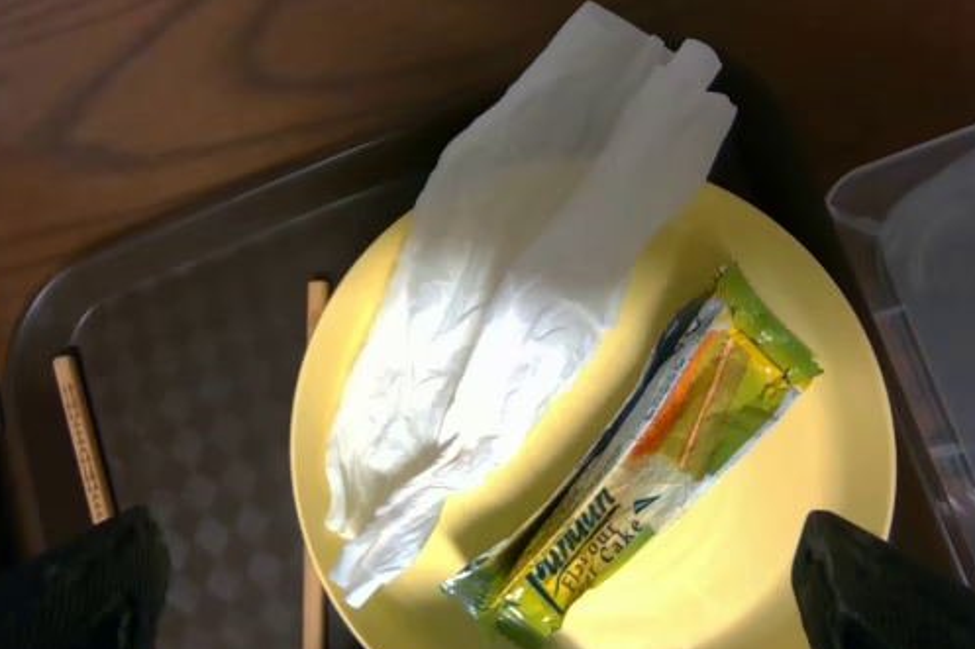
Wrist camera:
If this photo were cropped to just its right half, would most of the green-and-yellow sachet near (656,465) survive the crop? Yes.
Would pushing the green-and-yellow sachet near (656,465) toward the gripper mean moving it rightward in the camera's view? No.
